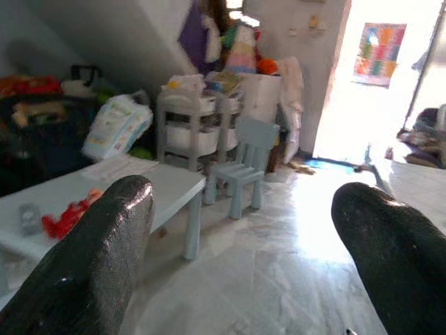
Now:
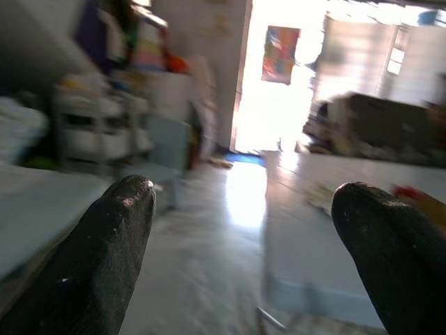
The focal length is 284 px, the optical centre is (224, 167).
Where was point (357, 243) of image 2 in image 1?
on the gripper
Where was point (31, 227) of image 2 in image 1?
hidden
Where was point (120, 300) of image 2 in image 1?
on the gripper
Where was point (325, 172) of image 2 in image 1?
out of view
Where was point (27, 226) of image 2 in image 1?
hidden
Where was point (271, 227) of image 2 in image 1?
hidden
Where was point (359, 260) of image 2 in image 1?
on the gripper
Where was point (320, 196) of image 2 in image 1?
out of view
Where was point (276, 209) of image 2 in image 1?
hidden
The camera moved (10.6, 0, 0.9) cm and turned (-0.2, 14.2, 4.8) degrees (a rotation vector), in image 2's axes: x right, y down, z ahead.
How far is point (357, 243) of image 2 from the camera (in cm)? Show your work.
Match in image 1: it moves with the camera, so can't triangulate
Depth ~ 8.6 cm
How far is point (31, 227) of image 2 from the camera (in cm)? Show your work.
Match in image 1: hidden, so can't triangulate
Depth ~ 89.2 cm
